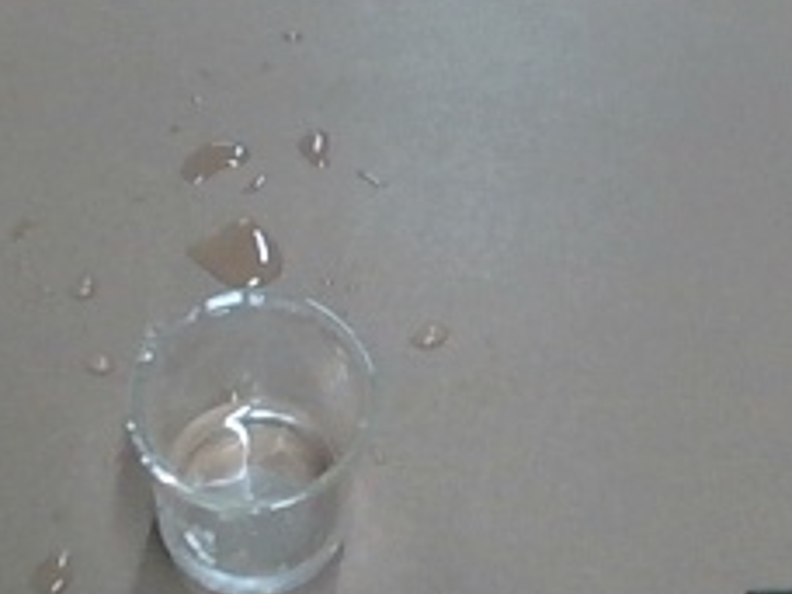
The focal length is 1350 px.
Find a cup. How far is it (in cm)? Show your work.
Location: (251, 394)
Edge pixels: (129, 427), (356, 459)
Apparent size = √((356 − 129)² + (459 − 427)²) = 229 px
Real size ≈ 5.6 cm
Depth = focal length × real size ÷ apparent size = 1350 × 5.6 ÷ 229 = 33.0 cm
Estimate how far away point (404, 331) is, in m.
0.357
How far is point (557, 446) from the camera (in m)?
0.341
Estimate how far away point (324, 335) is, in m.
0.353
